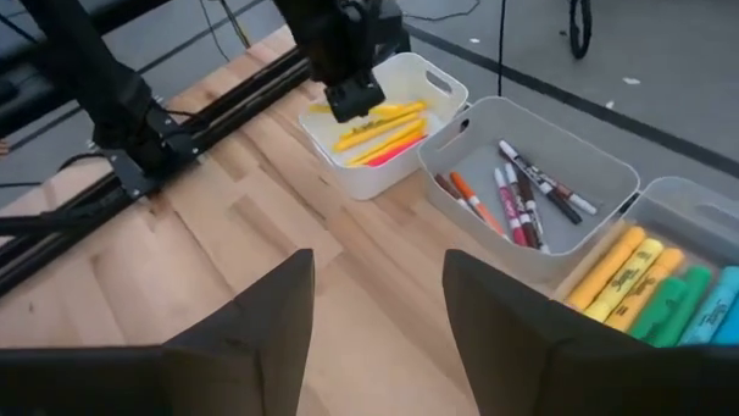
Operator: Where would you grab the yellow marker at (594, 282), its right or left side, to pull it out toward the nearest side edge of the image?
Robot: right
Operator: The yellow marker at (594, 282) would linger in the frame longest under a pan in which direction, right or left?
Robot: right
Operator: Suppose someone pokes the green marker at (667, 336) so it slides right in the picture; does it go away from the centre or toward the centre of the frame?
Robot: away from the centre
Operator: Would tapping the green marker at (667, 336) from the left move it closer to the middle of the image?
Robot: no
